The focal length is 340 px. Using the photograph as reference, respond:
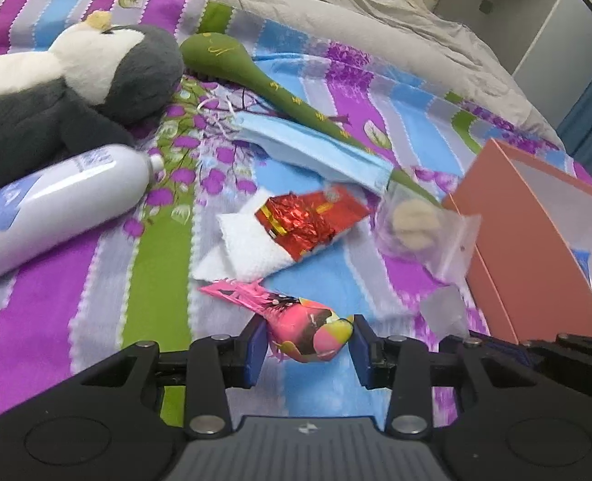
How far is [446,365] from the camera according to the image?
9.1cm

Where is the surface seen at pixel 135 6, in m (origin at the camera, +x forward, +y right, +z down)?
(0.406, -0.260, -0.372)

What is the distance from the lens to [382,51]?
0.540 metres

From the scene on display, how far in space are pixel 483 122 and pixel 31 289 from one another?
72.1 centimetres

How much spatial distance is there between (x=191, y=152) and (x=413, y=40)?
532 mm

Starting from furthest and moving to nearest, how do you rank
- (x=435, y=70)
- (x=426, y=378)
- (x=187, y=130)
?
(x=435, y=70)
(x=187, y=130)
(x=426, y=378)

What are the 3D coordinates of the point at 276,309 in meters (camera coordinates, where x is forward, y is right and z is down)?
(0.152, -0.009, 0.031)

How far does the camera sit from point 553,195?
38.2 cm

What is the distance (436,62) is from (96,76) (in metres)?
0.611

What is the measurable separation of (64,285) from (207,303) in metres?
0.111

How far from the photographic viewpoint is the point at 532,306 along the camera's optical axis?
0.239 metres

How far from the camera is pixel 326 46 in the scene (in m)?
0.511

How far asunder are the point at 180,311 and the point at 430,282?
0.229 m

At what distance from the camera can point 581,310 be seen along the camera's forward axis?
18.9 cm

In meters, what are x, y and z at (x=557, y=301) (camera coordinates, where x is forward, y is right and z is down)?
(0.214, 0.210, 0.049)

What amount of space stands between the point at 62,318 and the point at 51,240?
6.1 cm

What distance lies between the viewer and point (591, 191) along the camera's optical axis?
384 mm

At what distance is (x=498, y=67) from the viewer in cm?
93.0

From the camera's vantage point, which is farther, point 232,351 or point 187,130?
point 187,130

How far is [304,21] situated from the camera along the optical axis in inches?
19.65

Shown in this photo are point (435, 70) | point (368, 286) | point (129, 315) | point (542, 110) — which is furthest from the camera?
point (542, 110)

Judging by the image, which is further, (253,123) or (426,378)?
(253,123)

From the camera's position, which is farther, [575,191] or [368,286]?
[575,191]
